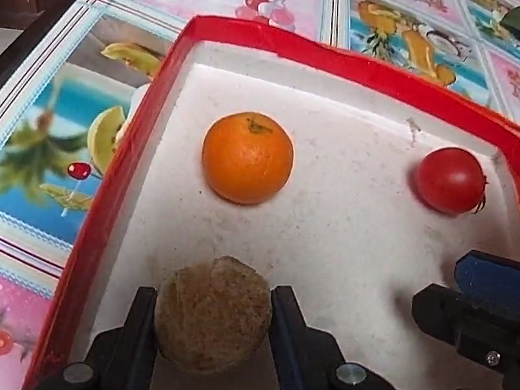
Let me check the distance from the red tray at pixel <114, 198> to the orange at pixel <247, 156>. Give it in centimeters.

4.8 cm

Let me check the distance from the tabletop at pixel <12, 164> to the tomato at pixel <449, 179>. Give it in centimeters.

18.3 cm

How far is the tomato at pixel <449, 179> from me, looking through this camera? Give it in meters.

0.150 m

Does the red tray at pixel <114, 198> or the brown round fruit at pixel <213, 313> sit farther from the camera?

the red tray

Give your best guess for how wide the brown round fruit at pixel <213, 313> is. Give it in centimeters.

3.1 cm

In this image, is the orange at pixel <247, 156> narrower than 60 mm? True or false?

true

